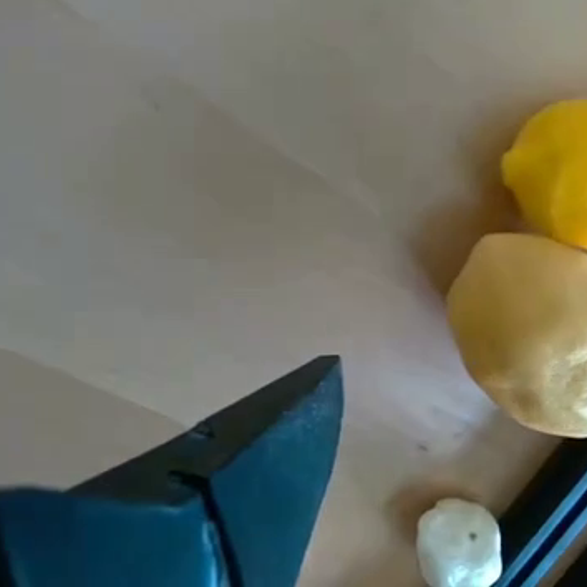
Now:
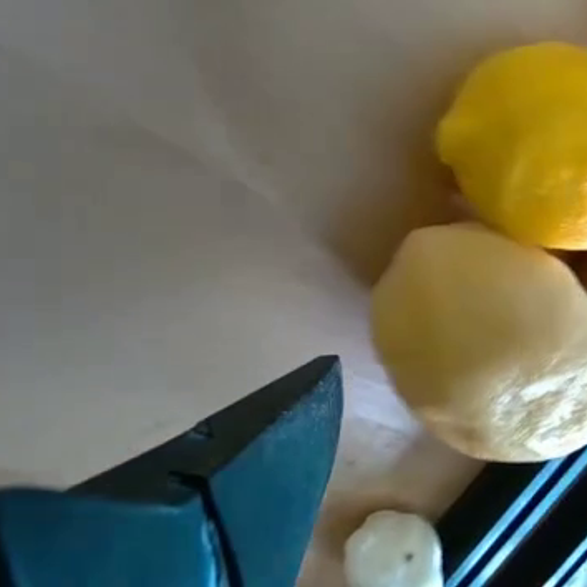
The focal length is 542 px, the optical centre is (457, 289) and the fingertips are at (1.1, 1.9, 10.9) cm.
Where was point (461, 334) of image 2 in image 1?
[519, 311]
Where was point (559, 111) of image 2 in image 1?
out of view
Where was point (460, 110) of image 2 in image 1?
[518, 146]
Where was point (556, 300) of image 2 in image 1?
out of view
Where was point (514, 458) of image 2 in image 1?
[564, 426]
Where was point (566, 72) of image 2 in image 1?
out of view
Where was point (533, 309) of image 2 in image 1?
[575, 293]
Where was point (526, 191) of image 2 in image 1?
[568, 202]
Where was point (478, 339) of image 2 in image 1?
[533, 314]
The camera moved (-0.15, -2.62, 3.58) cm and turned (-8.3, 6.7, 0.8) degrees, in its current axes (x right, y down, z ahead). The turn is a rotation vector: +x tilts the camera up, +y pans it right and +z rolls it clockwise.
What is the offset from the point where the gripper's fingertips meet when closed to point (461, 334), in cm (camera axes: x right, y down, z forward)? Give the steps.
Match in image 1: (519, 311)
Lens distortion: small
Corrected for the turn = (519, 311) rotated by (8.3, -6.7, -0.8) degrees = (455, 232)
Parallax in y = 232 - 334 = -102 px
Pixels from centre = 232 - 289 = -57 px
Depth = (focal length * move down - pixels from centre * move ahead) / parallax = (542 * (-2.62) - (-57) * 3.58) / (-102) = (-1420.04 - (-204.06)) / (-102) = -1215.98 / (-102) = 11.9 cm
Right of the camera = (x - centre x) * depth / focal length = (461 - 457) * 11.9 / 542 = 0.1 cm
Down from the camera = (y - centre y) * depth / focal length = (334 - 289) * 11.9 / 542 = 1.0 cm
From the fingertips = (right, down, depth) - fingertips = (0.1, 1.0, 11.9) - (1.1, 1.9, 10.9) = (-1.0, -0.9, 1.0) cm
Between the fingers? maybe
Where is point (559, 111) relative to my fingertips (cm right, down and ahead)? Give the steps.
Match in image 1: out of view, so can't triangulate
Depth: about 11.2 cm
Right of the camera = (x - centre x) * depth / focal length = (559 - 457) * 11.2 / 542 = 2.1 cm
Down from the camera = (y - centre y) * depth / focal length = (111 - 289) * 11.2 / 542 = -3.7 cm
From the fingertips = (right, down, depth) - fingertips = (2.1, -3.7, 11.2) - (1.1, 1.9, 10.9) = (1.0, -5.6, 0.3) cm
Between the fingers? no
